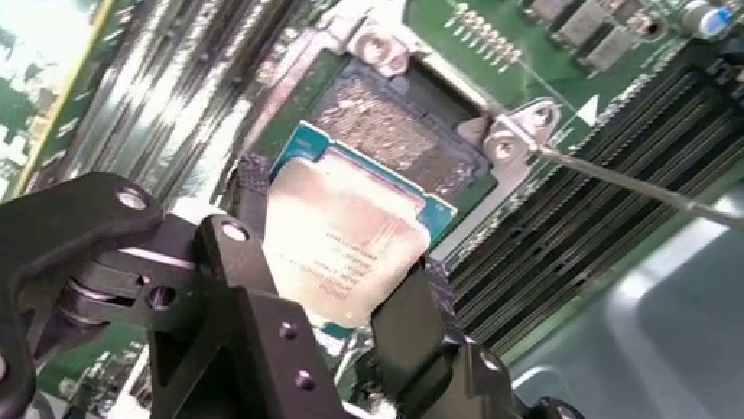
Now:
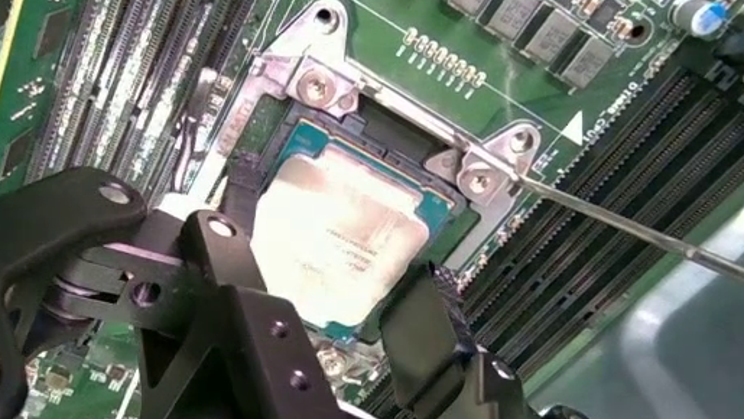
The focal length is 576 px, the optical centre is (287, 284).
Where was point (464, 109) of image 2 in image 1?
[497, 82]
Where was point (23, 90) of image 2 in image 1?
[120, 14]
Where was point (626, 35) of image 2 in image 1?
[643, 30]
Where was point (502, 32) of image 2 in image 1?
[541, 14]
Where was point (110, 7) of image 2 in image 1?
out of view
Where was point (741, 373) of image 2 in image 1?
[710, 335]
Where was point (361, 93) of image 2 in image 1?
[412, 56]
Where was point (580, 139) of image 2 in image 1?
[592, 120]
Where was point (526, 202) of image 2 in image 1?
[539, 174]
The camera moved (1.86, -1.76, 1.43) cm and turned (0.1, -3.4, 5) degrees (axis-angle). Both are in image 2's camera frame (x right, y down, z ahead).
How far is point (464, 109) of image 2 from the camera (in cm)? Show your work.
Match in image 1: (497, 82)
Lens distortion: small
Without the rotation = (497, 82) rotated by (-0.1, 3.4, -5) degrees = (517, 59)
Shift in x = 517 - 464 = 53 px
Pixels from centre = 517 - 287 = 230 px
Depth = (focal length · move right - pixels from centre · move ahead) / shift = (576 · 1.86 - 230 · 1.43) / 53 = (1071.36 - 328.9) / 53 = 742.46 / 53 = 14.0 cm
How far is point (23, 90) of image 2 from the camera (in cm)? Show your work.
Match in image 1: (120, 14)
Lens distortion: small
Without the rotation = (120, 14) rotated by (-0.1, 3.4, -5) degrees = (134, 33)
Shift in x = 134 - 23 = 111 px
Pixels from centre = 134 - 287 = -153 px
Depth = (focal length · move right - pixels from centre · move ahead) / shift = (576 · 1.86 - (-153) · 1.43) / 111 = (1071.36 - (-218.79)) / 111 = 1290.15 / 111 = 11.6 cm
